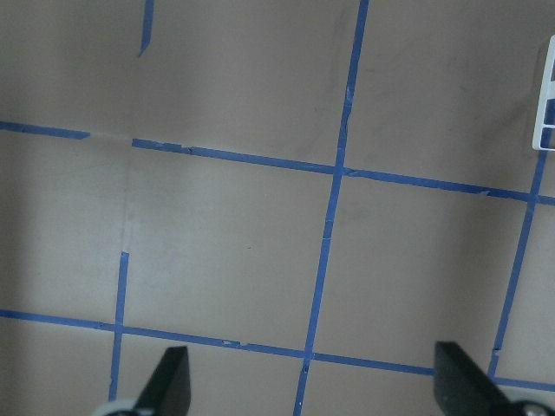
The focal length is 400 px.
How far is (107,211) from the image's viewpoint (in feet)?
1.637

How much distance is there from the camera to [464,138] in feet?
1.568

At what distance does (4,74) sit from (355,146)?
1.398 ft

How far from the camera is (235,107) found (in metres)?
0.478

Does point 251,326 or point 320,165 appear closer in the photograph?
point 320,165

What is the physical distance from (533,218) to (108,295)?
53.7cm

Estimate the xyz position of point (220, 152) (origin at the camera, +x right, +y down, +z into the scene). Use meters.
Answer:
(-0.071, -0.066, 0.486)

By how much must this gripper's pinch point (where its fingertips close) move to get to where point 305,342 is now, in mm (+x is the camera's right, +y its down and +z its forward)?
(22, 116, 359)

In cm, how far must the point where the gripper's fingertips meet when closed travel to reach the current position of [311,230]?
34.0

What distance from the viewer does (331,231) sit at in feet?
1.631

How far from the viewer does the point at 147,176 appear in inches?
19.36

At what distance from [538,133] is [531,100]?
0.134 ft

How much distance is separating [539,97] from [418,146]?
15.0 centimetres

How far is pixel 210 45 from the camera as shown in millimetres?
468

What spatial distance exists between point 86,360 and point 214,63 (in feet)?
1.360

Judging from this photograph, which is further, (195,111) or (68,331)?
(68,331)

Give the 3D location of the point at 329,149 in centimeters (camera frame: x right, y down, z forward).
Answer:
(6.1, -7.0, 48.3)

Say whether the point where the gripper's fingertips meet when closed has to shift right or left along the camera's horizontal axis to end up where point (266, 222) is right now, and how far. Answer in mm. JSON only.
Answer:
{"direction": "left", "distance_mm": 27}

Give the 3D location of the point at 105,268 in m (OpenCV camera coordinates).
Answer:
(-0.220, 0.076, 0.510)

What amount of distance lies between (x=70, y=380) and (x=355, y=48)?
555 mm

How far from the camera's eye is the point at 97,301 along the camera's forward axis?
0.516m

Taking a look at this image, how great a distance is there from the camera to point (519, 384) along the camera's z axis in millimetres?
522

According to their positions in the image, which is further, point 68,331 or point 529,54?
point 68,331

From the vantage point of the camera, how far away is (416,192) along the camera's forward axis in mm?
488

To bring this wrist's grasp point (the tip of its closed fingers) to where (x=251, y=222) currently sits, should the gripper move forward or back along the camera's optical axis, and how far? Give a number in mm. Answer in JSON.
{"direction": "forward", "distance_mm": 337}
